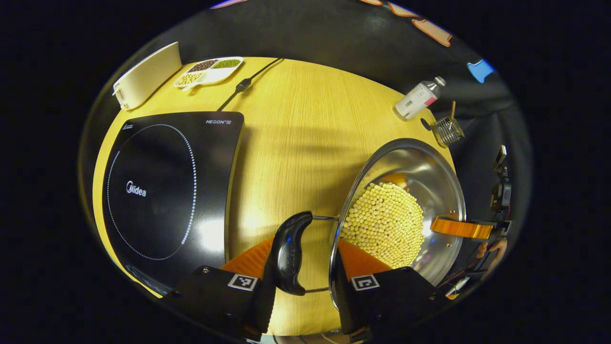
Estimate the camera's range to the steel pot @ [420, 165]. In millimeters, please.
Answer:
172 millimeters.
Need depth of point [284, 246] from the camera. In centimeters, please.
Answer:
10.0 centimeters.
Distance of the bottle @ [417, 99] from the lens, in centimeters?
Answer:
24.2 centimeters.
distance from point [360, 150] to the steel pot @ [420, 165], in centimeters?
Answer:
10.9 centimeters.
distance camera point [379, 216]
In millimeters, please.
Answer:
172 millimeters.
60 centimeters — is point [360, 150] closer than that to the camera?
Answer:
Yes.
